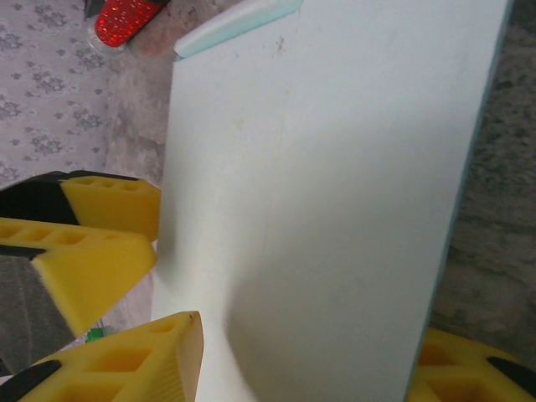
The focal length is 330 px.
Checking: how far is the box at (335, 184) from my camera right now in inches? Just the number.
2.6
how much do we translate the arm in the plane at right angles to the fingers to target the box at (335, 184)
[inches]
right 0.5, up 1.8
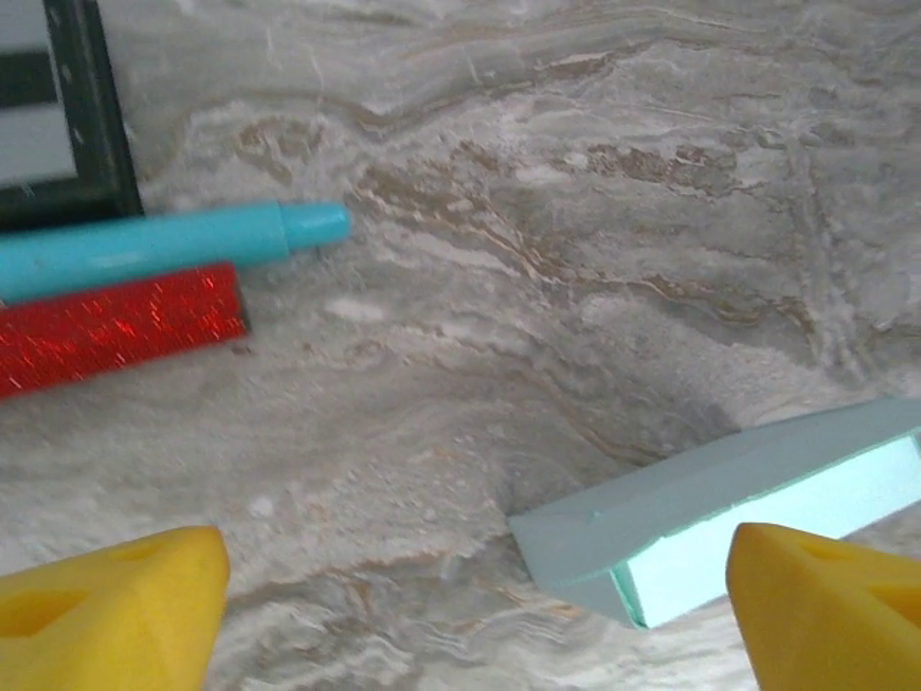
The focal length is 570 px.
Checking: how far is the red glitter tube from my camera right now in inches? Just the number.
10.1
